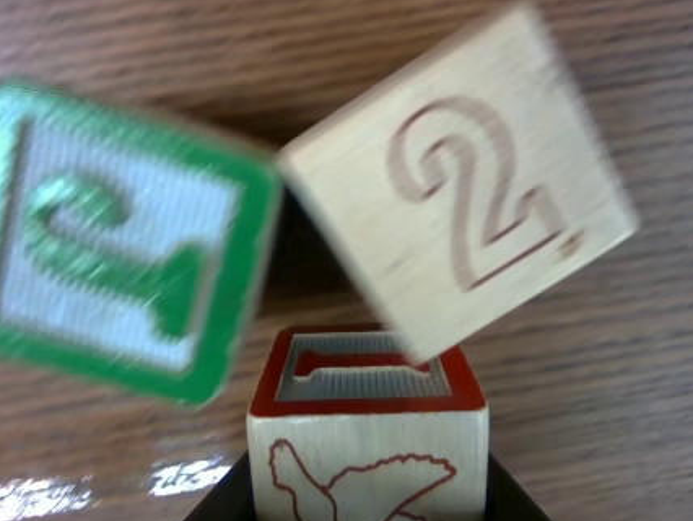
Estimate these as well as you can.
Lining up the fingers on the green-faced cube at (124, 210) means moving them 2.6 cm left and 5.4 cm up.
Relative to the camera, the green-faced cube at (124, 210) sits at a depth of 5.6 cm.
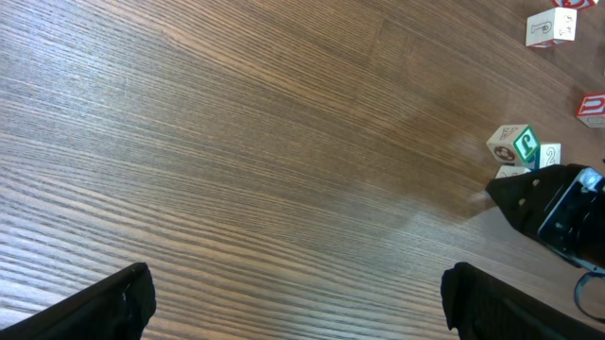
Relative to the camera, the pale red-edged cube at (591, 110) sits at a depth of 35.6 cm.
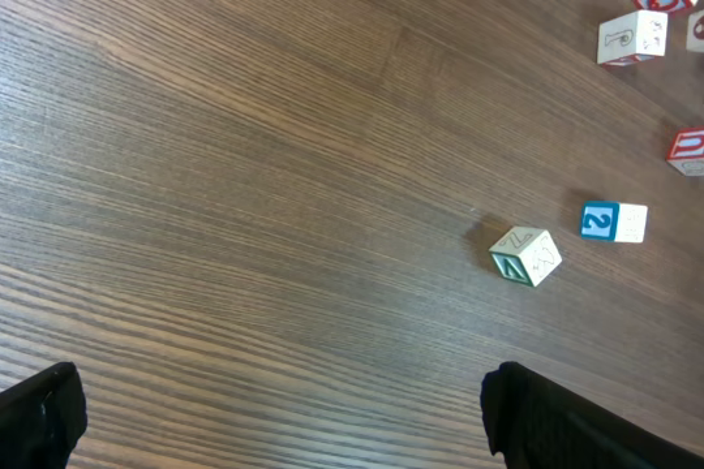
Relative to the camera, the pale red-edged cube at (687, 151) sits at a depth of 35.7 cm.
